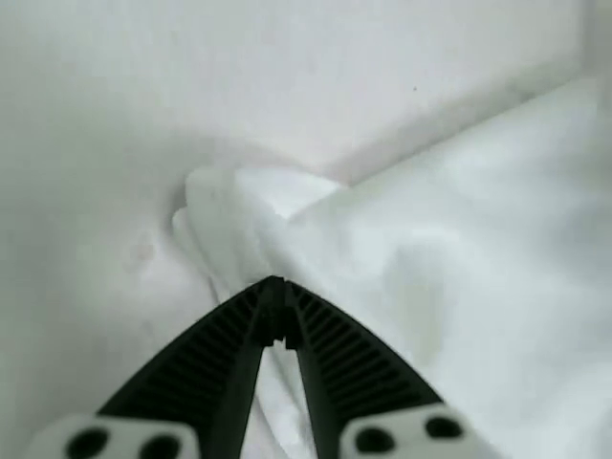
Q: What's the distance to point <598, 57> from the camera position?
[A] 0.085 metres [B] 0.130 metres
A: B
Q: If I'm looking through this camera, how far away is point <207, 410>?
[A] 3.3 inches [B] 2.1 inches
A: A
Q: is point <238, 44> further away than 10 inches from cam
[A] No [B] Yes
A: A
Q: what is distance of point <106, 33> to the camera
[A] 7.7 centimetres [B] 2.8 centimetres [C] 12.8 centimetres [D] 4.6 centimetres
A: C
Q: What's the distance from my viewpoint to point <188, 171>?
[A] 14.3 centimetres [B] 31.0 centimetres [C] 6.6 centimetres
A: A
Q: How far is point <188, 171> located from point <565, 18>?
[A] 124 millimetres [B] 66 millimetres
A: A
